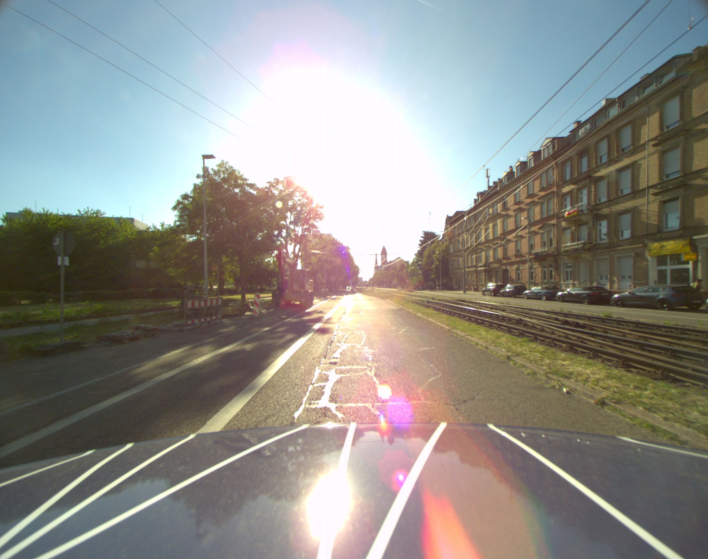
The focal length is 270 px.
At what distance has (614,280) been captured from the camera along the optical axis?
23.3 metres

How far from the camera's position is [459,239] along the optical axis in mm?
59075

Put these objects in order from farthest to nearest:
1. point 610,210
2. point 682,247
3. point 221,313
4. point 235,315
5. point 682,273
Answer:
1. point 610,210
2. point 682,273
3. point 682,247
4. point 235,315
5. point 221,313

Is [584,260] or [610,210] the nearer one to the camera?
[610,210]

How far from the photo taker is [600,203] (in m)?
24.5

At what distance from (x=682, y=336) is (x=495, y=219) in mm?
39594

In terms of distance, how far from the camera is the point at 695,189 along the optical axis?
17.8 meters

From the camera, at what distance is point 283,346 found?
25.8ft

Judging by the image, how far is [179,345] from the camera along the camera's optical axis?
7944 millimetres

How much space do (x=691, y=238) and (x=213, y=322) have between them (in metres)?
29.4

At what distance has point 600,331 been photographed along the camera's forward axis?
8110mm

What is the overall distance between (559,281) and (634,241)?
8.44m

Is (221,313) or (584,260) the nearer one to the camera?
(221,313)

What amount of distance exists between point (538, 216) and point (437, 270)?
38257 millimetres

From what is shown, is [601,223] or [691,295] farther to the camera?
[601,223]

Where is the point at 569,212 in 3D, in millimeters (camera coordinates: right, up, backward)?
(21265, 6599, -26825)

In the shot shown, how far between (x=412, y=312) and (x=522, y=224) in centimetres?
3080

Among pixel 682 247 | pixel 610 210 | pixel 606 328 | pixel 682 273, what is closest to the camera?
pixel 606 328

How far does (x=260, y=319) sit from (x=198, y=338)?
15.9 feet

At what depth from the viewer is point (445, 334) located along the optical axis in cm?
834

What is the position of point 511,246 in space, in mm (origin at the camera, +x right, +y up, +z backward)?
(22630, 4658, -38930)

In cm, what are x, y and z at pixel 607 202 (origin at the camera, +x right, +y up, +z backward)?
(2231, 679, -2400)

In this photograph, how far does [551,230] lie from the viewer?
31175 mm
